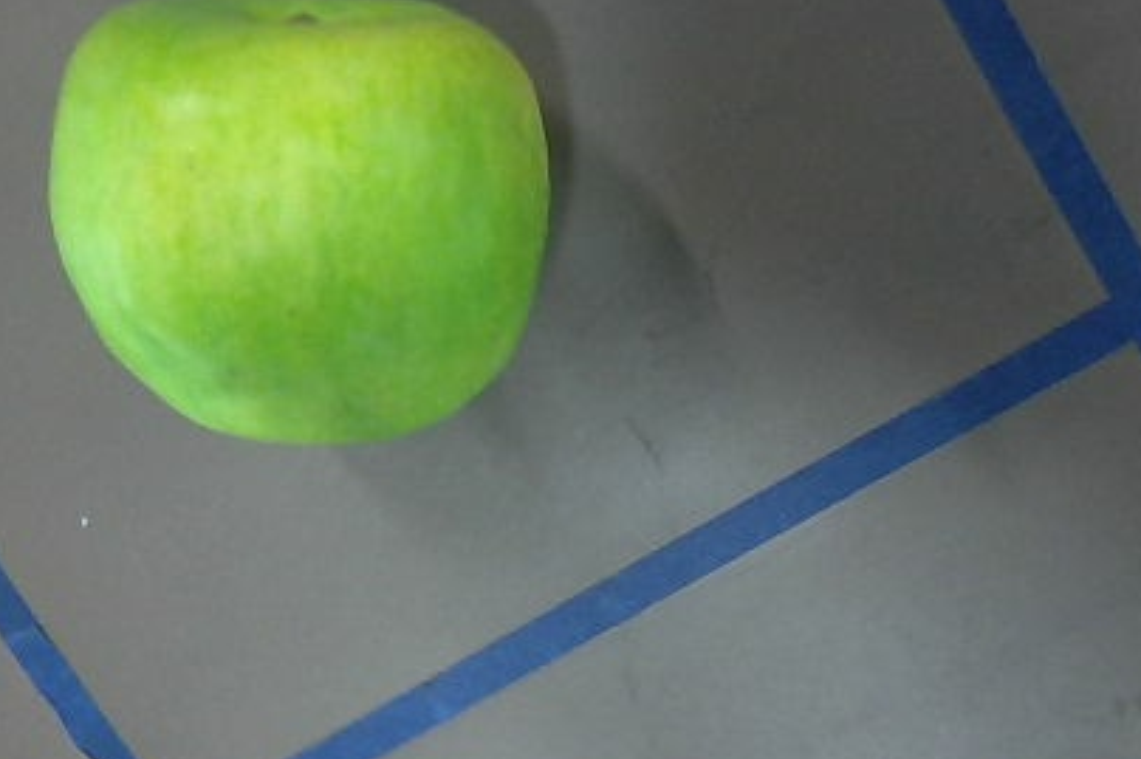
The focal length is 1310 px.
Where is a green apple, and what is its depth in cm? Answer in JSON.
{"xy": [300, 181], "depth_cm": 18.8}
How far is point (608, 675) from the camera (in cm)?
27.6
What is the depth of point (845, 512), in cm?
26.7
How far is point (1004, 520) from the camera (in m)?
0.265
